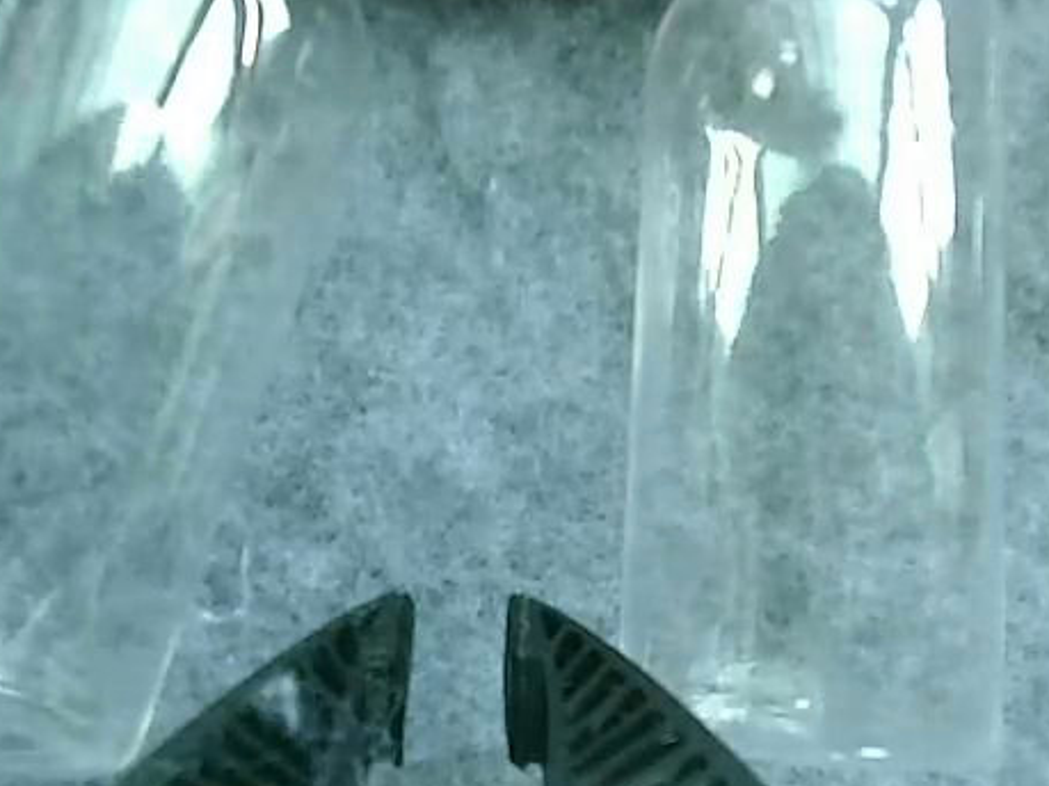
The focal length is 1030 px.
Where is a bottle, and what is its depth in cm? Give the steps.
Pixel: (814, 496)
Endpoints: (636, 326), (999, 326)
Apparent size = 999 - 636 = 363 px
True size ≈ 5.4 cm
Distance = focal length × true size / apparent size = 1030 × 5.4 / 363 = 15.3 cm
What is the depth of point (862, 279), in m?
0.146
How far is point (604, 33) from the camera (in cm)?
14.4
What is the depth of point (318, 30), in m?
0.139
